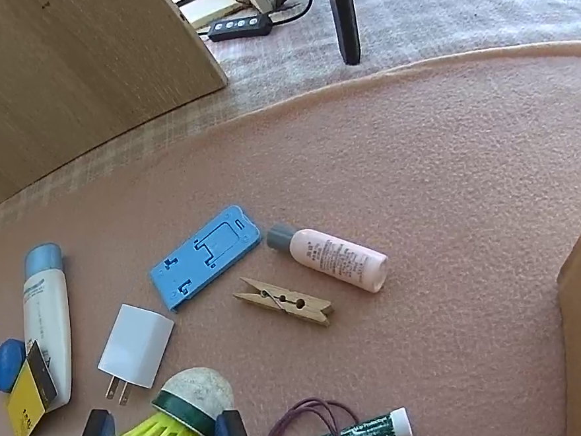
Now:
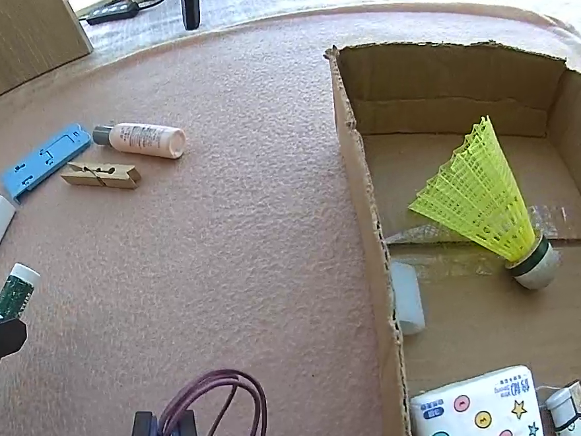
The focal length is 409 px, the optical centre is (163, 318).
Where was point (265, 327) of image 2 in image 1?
out of view
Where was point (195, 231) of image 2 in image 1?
[402, 404]
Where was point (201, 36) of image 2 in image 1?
[371, 80]
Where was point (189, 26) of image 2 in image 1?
[349, 59]
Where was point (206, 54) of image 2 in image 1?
[385, 112]
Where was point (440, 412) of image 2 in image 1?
out of view
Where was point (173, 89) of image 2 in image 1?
[356, 168]
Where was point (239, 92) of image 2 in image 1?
[440, 185]
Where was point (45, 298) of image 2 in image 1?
out of view
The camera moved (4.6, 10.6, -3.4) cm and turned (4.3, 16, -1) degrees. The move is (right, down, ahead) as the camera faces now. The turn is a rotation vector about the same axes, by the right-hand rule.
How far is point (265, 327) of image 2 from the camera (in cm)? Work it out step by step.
Same point in image 1: out of view, so can't triangulate
Depth ≈ 19.2 cm
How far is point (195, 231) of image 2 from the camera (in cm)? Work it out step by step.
Same point in image 1: (402, 404)
Lens distortion: too large to triangulate
Depth ≈ 22.7 cm
